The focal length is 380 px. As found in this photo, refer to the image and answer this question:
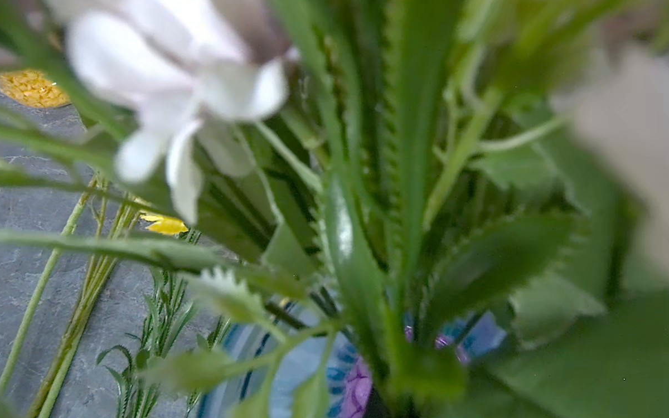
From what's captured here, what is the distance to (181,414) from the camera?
1.106 ft

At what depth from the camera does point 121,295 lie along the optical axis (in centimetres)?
38.9

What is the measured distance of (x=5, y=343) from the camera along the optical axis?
0.405 m

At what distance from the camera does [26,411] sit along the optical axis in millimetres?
375

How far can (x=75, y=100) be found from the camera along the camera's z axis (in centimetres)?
7.2

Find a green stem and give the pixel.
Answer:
(359,296)

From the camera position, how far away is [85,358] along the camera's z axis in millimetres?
378

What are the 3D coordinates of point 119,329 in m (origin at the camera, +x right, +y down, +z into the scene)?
(-0.183, 0.096, 0.378)

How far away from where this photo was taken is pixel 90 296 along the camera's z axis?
1.297 ft

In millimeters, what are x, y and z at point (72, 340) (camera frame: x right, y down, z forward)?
(-222, 104, 384)

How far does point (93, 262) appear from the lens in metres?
0.407
